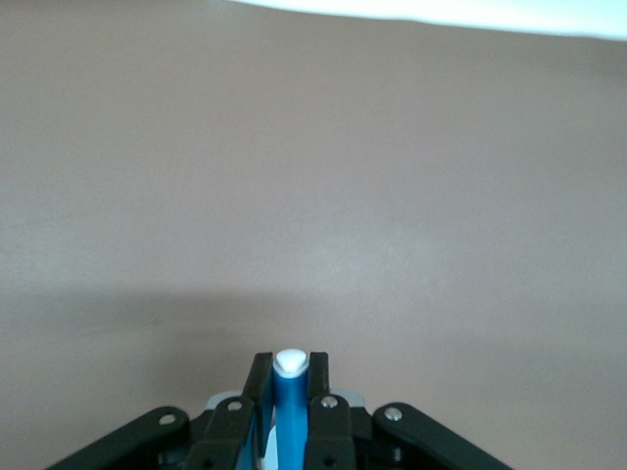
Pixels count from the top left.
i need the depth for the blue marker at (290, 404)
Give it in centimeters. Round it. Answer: Roughly 15 cm.
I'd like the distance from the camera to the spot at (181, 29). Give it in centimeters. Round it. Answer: Roughly 37 cm.
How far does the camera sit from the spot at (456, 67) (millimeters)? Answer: Roughly 386 mm.
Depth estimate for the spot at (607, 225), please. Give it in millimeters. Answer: Roughly 374 mm.
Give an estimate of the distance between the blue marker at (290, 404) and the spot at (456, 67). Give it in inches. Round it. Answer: Roughly 15 in.
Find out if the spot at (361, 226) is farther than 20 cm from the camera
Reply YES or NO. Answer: YES.
